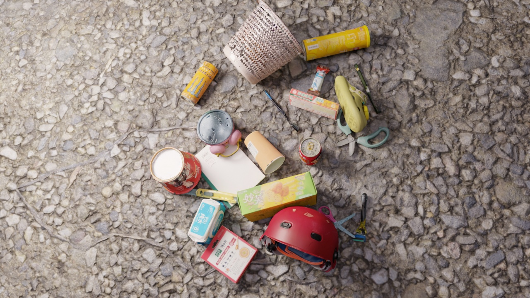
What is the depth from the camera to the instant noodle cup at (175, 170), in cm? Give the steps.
Edge pixels: (150, 170), (201, 170)
True size across the view ≈ 15.7 cm
Apparent size = 201 − 150 = 51 px
Focal length ≈ 380 px
Depth = focal length × true size ÷ apparent size = 380 × 15.7 ÷ 51 = 117.0 cm
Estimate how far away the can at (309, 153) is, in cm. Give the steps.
Edge pixels: (309, 137), (309, 165)
True size across the view ≈ 8.4 cm
Apparent size = 165 − 137 = 28 px
Depth = focal length × true size ÷ apparent size = 380 × 8.4 ÷ 28 = 114.0 cm
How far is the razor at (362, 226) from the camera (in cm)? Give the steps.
Edge pixels: (366, 193), (356, 241)
True size across the view ≈ 14.2 cm
Apparent size = √((366 − 356)² + (241 − 193)²) = 49 px
Depth = focal length × true size ÷ apparent size = 380 × 14.2 ÷ 49 = 110.1 cm
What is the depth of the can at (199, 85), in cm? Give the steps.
Edge pixels: (212, 64), (187, 101)
True size across the view ≈ 14.8 cm
Apparent size = √((212 − 187)² + (101 − 64)²) = 45 px
Depth = focal length × true size ÷ apparent size = 380 × 14.8 ÷ 45 = 125.0 cm
